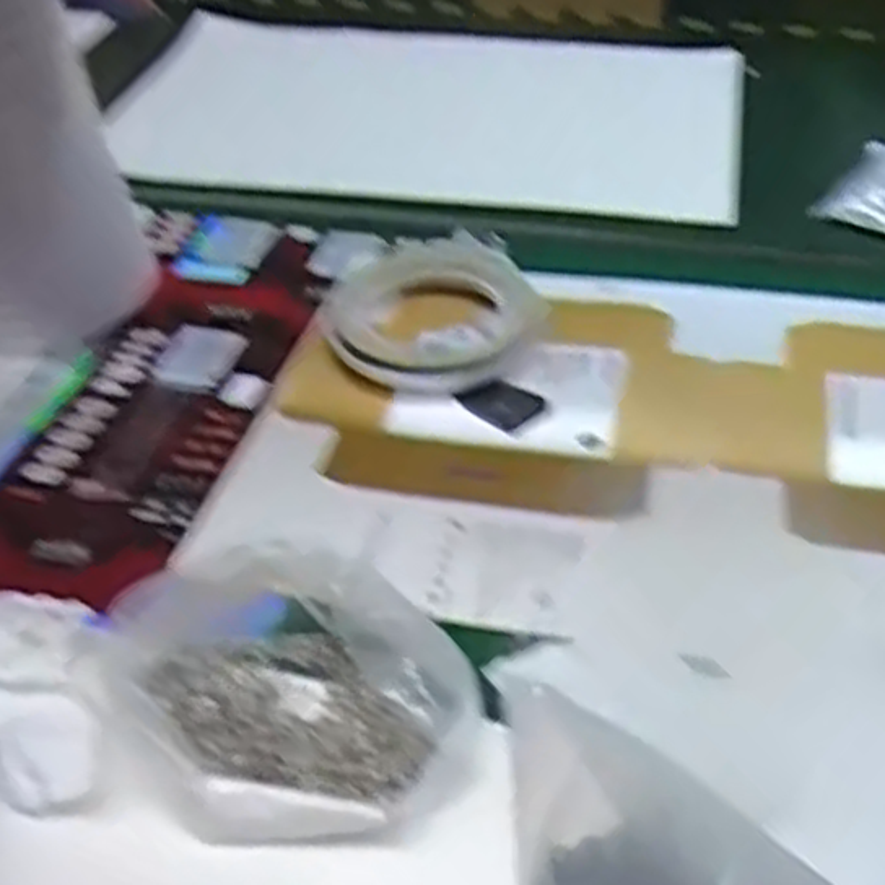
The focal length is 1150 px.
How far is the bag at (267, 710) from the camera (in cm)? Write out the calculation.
Edges: (109, 693), (481, 693)
True span ≈ 15.3 cm
Span in the image = 481 - 109 = 372 px
Depth = focal length * true span / span in the image = 1150 * 15.3 / 372 = 47.3 cm
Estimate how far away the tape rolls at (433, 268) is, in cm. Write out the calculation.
Edges: (320, 313), (546, 313)
True span ≈ 14.1 cm
Span in the image = 546 - 320 = 226 px
Depth = focal length * true span / span in the image = 1150 * 14.1 / 226 = 71.7 cm
